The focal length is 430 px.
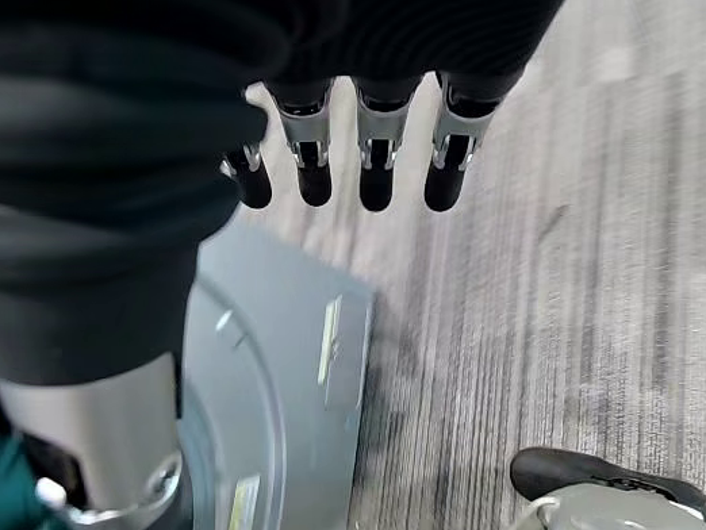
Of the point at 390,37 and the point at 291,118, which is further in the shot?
the point at 291,118

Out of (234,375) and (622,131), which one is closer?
(234,375)

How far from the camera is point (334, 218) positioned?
2.240 feet

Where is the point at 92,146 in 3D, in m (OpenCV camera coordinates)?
(-0.030, -0.014, 0.050)

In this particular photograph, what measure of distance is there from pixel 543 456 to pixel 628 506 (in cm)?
27.0

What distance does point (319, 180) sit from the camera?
0.175m

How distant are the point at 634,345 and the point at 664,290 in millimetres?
69

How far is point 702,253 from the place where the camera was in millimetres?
480

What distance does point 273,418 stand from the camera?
0.371 metres

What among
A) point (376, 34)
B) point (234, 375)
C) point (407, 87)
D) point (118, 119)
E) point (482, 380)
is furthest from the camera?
point (482, 380)

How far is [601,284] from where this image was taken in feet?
1.678

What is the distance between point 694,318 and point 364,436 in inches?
16.10

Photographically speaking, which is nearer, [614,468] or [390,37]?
[390,37]

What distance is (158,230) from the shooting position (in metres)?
0.062

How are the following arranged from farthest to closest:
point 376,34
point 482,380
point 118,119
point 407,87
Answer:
point 482,380, point 407,87, point 376,34, point 118,119

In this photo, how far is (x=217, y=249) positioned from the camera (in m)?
0.325

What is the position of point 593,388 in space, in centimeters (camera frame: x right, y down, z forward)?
(27.5, 14.2, 48.7)

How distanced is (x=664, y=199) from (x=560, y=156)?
128mm

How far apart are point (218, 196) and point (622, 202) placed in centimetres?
57.3

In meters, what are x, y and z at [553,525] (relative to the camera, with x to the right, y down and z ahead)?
(0.107, 0.139, 0.221)

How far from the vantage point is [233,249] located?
338 millimetres

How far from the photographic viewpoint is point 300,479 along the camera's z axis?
40.9 cm

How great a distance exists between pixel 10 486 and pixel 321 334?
278 millimetres
